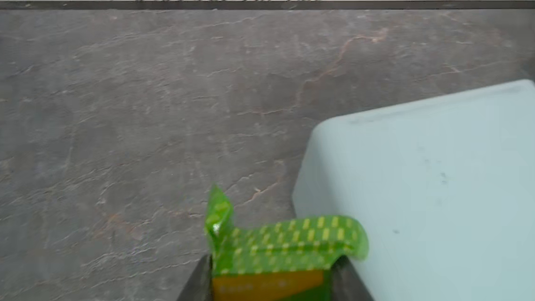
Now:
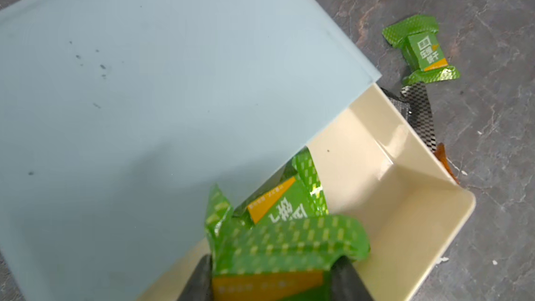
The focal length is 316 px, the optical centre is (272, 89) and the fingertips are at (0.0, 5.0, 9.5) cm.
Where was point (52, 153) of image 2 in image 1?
[408, 224]
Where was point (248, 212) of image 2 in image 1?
out of view
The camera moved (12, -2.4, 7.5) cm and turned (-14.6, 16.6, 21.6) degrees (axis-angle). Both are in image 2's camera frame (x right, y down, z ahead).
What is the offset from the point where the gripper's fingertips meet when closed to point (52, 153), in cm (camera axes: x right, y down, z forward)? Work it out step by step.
Same point in image 1: (408, 224)
Lens distortion: small
Corrected for the turn = (408, 224) rotated by (14.6, -16.6, -21.6) degrees = (326, 96)
Parallax in x = 326 − 52 = 274 px
Pixels from centre = 326 − 272 = 54 px
Depth = (focal length × move right − pixels from centre × move ahead) / parallax = (316 × 12 − 54 × 7.5) / 274 = (3792 − 405) / 274 = 3387 / 274 = 12.4 cm
Right of the camera ≈ -8.7 cm
Down from the camera ≈ 2.3 cm
From the fingertips = (right, down, depth) − fingertips = (-8.7, 2.3, 12.4) − (0.0, 5.0, 9.5) = (-8.7, -2.7, 2.9) cm
Between the fingers? no
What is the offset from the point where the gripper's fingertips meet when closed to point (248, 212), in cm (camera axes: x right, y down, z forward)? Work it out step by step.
Same point in image 1: out of view, so can't triangulate
Estimated depth ≈ 16.0 cm
Right of the camera ≈ -1.2 cm
Down from the camera ≈ 5.8 cm
From the fingertips = (right, down, depth) − fingertips = (-1.2, 5.8, 16.0) − (0.0, 5.0, 9.5) = (-1.2, 0.8, 6.5) cm
Between the fingers? no
